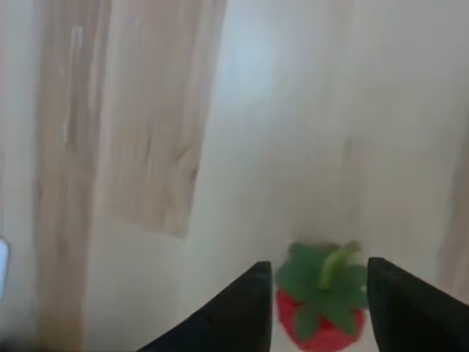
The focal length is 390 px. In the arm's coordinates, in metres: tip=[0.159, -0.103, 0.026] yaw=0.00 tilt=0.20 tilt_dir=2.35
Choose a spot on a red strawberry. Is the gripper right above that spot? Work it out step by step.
Red strawberry: pixel (321, 304)
Where the gripper would land: (323, 234)
Offset right in the picture: about 0.000 m
Offset up in the picture: about -0.020 m
Picture right, in the arm's axes = (cos(yaw), sin(yaw)) = (cos(0.00), sin(0.00)) = (1.000, 0.000)
Picture up, in the arm's axes = (-sin(yaw), cos(yaw)) = (0.000, 1.000)
Move = offset right * picture right + offset up * picture up = 0.000 * (1.000, 0.000) + (-0.020) * (0.000, 1.000) = (0.000, -0.020) m
Goal = tip + move = (0.159, -0.103) + (0.000, -0.020) = (0.159, -0.123) m
Length of the move = sqrt(0.000^2 + (-0.020)^2) = 0.02000 m
Lined up (within 0.02 m)? 0.02000 >= 0.02, so no
